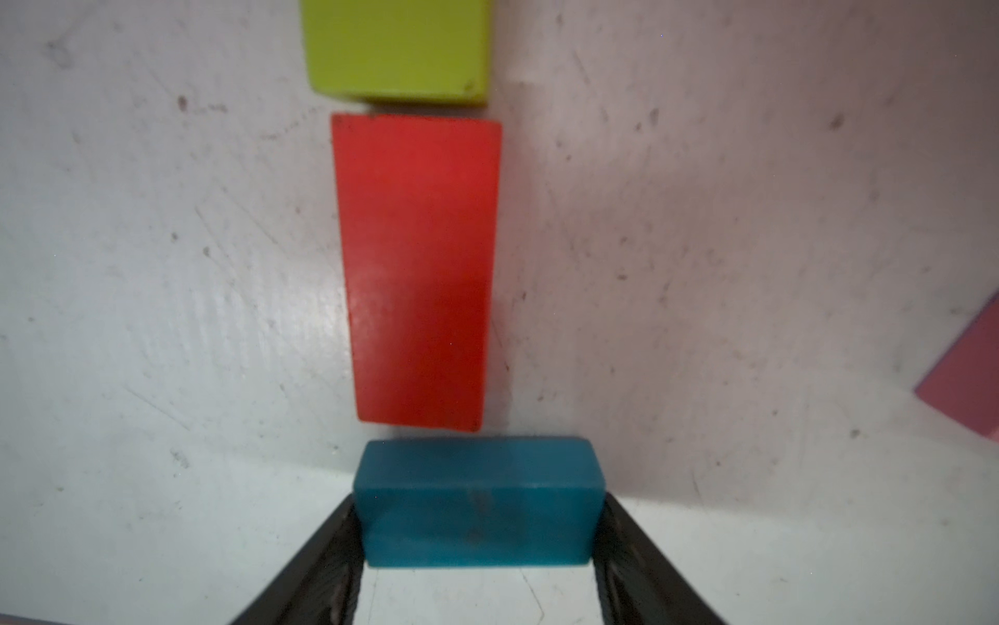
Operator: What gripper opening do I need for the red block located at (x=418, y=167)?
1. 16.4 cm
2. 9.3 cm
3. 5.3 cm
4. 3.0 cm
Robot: 4
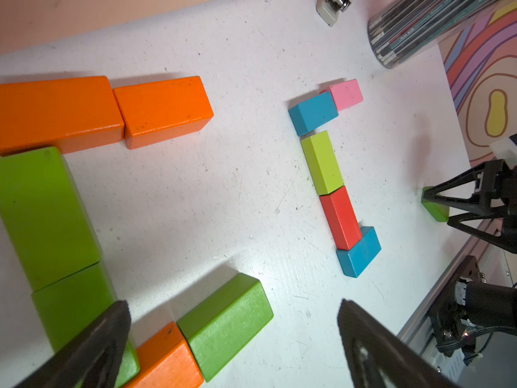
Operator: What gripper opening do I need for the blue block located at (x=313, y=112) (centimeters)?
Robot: 2.8 cm
